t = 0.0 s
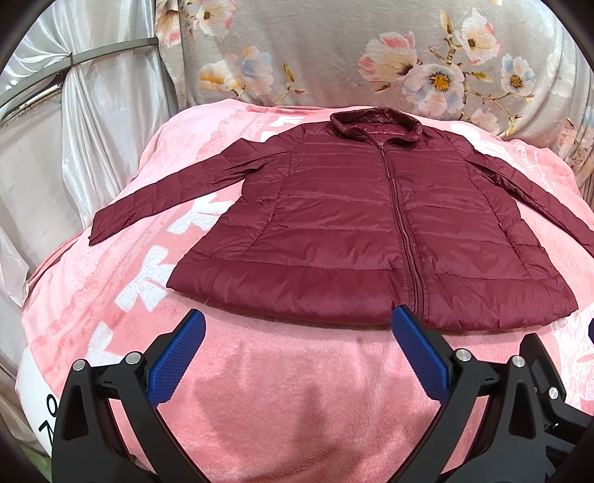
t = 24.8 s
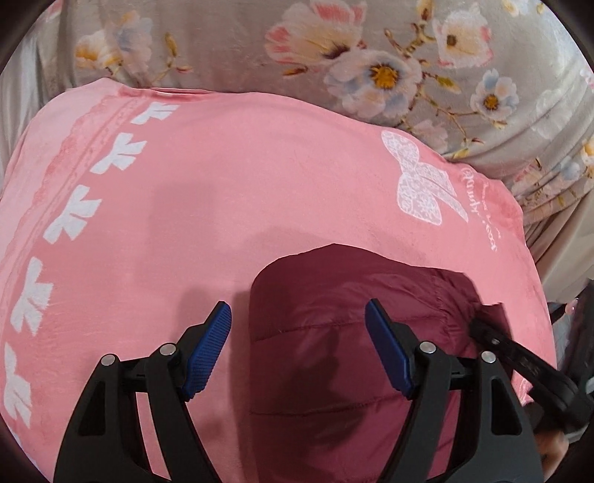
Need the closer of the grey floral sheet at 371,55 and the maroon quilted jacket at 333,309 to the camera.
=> the maroon quilted jacket
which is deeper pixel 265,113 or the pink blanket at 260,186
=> pixel 265,113
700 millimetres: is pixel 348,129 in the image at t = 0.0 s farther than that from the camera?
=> no
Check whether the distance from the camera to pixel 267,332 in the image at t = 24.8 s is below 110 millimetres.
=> no
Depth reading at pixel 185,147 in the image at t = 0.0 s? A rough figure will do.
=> 544 millimetres
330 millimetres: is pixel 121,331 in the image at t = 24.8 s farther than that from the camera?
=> no
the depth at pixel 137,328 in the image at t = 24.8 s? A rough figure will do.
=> 182 millimetres
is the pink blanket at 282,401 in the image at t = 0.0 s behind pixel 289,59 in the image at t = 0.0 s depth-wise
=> no
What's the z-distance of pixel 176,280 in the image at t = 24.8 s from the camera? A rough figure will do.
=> 225 millimetres
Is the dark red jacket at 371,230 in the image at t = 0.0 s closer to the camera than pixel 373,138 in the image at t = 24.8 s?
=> yes
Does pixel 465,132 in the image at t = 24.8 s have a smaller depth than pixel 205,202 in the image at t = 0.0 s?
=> no
